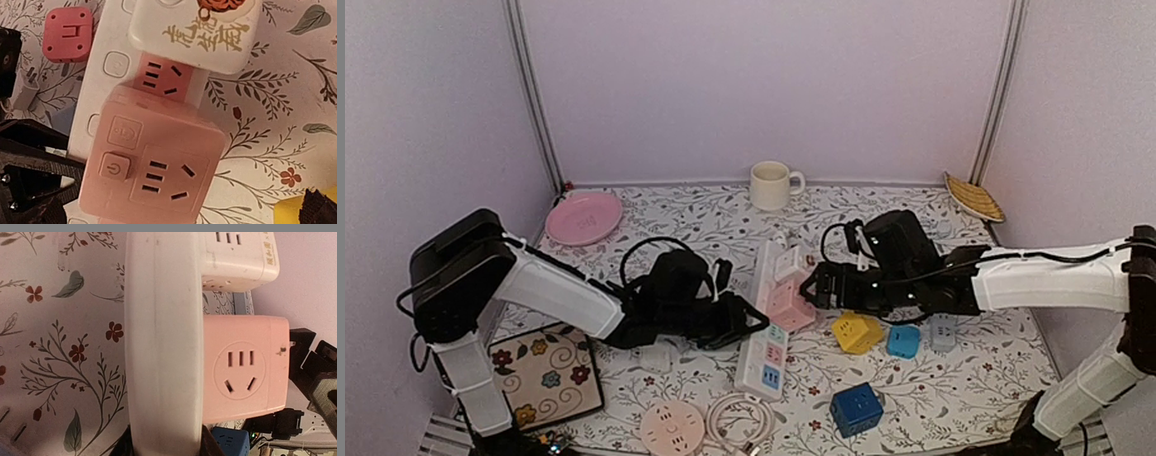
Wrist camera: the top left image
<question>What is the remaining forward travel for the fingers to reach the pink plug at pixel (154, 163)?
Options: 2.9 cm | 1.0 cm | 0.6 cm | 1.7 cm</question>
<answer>2.9 cm</answer>
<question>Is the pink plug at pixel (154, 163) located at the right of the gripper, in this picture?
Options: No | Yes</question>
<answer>No</answer>
